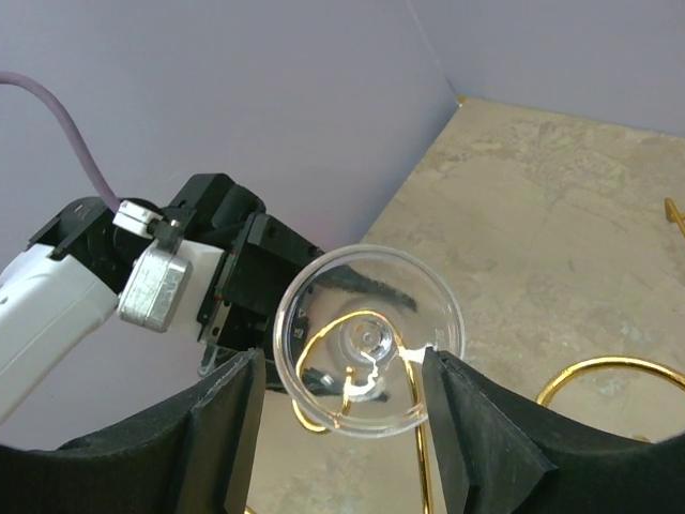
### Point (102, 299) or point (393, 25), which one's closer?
Point (102, 299)

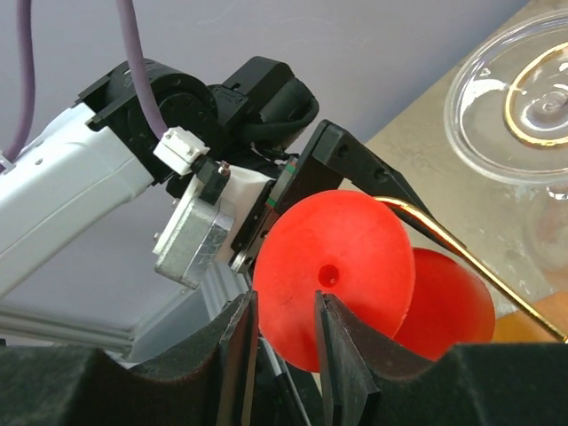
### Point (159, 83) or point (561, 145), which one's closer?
Point (561, 145)

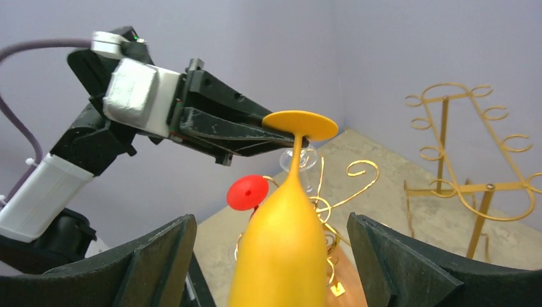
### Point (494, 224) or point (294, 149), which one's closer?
Point (294, 149)

